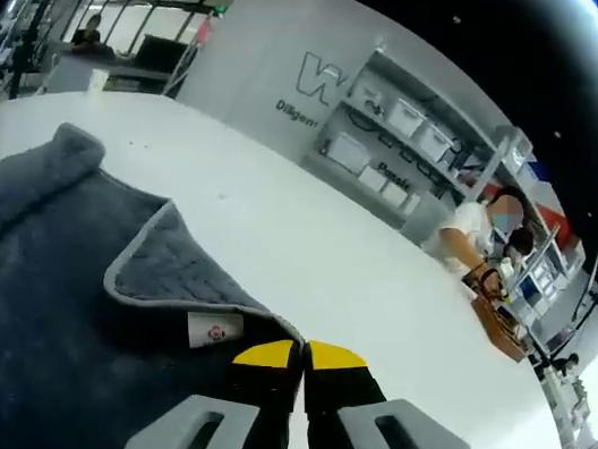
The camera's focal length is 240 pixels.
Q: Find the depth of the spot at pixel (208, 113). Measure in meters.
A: 2.375 meters
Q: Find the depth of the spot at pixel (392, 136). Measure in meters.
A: 2.321 meters
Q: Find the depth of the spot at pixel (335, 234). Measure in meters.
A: 0.543 meters
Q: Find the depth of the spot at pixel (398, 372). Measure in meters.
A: 0.258 meters
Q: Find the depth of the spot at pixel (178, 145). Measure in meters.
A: 0.484 meters
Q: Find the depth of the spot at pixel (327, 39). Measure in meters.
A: 2.006 meters
